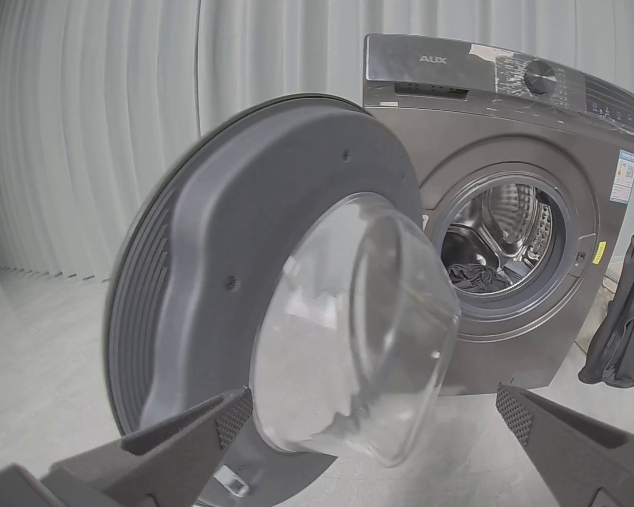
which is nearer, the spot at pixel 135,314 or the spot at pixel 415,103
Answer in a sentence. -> Of the spot at pixel 415,103 and the spot at pixel 135,314, the one nearer the lens is the spot at pixel 135,314.
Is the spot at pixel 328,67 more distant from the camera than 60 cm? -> yes
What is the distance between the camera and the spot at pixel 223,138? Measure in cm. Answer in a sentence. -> The camera sees the spot at pixel 223,138 at a depth of 14.1 cm.
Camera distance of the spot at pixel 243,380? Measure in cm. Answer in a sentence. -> The spot at pixel 243,380 has a depth from the camera of 16.1 cm.
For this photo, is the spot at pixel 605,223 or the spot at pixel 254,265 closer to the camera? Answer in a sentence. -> Comparing the spot at pixel 605,223 with the spot at pixel 254,265, the nearer to the camera is the spot at pixel 254,265.
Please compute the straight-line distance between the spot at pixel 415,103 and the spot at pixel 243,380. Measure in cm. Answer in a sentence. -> A string stretched from the spot at pixel 415,103 to the spot at pixel 243,380 would measure 43.3 cm.
